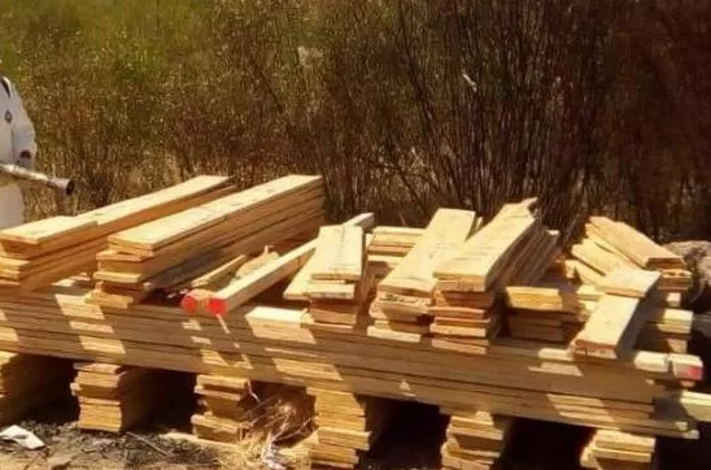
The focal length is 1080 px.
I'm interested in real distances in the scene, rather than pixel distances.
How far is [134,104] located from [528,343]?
5779 mm

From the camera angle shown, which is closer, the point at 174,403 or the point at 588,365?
the point at 588,365

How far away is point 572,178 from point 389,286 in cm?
408

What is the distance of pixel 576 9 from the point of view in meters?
7.93

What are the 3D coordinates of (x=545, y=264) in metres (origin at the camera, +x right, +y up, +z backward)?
(1.00, -0.15, -5.73)

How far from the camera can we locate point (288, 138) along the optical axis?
918 cm

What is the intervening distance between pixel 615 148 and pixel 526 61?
0.97m

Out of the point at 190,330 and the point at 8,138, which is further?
the point at 8,138

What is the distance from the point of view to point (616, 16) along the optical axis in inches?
313

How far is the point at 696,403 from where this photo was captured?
466 cm

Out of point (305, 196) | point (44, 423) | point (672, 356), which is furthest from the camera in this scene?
point (305, 196)

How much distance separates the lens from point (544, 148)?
833cm

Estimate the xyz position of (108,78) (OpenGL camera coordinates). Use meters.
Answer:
(-2.23, 1.41, -9.61)

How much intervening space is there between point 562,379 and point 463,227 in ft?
4.16

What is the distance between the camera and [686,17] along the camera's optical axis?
309 inches

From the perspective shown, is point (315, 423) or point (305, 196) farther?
point (305, 196)

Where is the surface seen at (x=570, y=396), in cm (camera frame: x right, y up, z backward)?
(92, -69, -470)

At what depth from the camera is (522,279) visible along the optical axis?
5226mm

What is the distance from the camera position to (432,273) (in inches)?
184

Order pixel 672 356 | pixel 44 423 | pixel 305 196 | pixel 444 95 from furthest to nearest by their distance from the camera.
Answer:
pixel 444 95, pixel 305 196, pixel 44 423, pixel 672 356

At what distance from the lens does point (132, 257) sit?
514 centimetres

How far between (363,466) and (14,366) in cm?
191

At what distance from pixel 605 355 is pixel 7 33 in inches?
479
